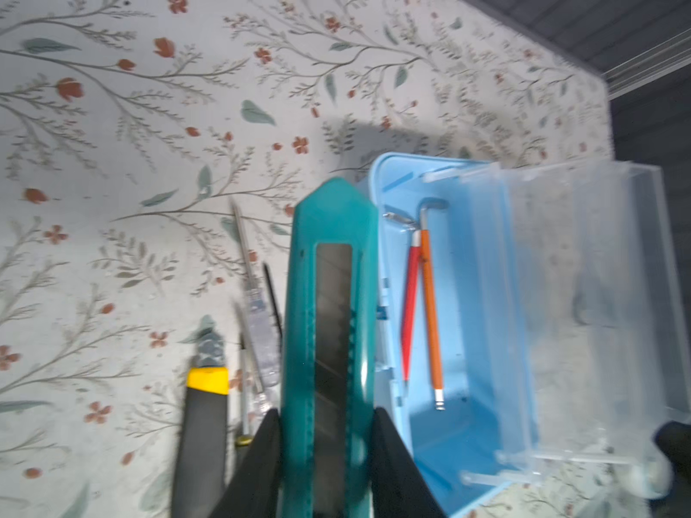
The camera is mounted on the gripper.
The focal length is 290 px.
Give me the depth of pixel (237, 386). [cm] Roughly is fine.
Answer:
23 cm.
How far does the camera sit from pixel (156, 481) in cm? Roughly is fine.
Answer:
20 cm.
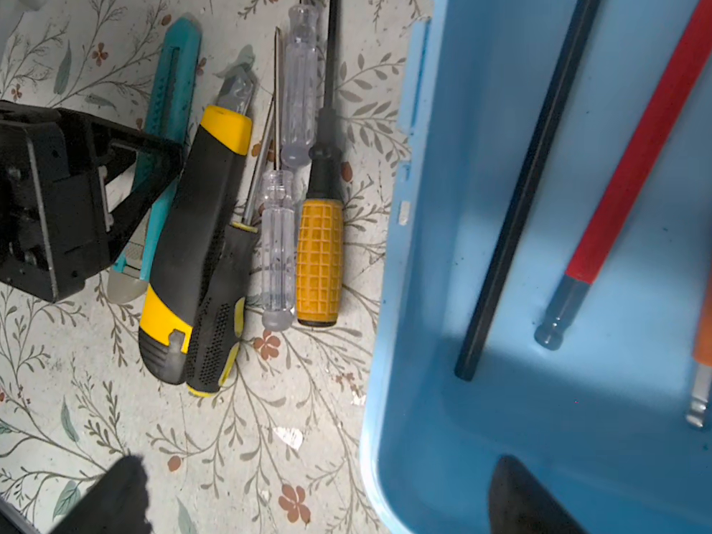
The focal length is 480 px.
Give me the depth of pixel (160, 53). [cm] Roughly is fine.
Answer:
26 cm.
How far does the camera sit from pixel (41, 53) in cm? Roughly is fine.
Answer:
31 cm.
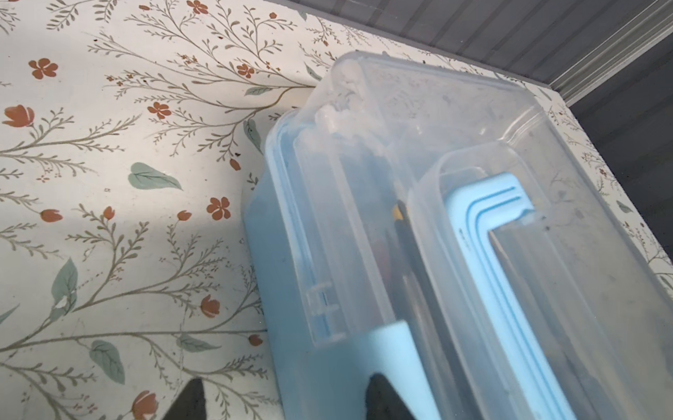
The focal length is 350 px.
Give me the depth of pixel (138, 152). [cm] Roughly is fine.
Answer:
21 cm.
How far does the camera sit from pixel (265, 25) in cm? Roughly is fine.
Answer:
33 cm.
